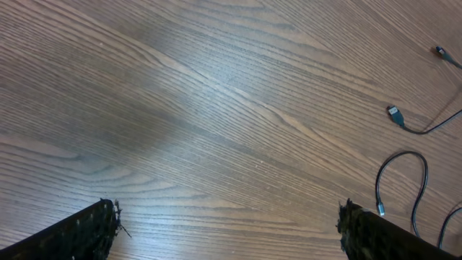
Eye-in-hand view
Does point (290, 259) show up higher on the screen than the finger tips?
No.
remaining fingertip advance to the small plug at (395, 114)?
Close to 321 millimetres.
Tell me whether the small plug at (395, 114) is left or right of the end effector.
Going by the photo, right.
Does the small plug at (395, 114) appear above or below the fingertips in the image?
In the image, the small plug at (395, 114) is above the fingertips.
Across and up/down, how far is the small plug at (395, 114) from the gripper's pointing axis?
Go 297 millimetres right and 87 millimetres down.
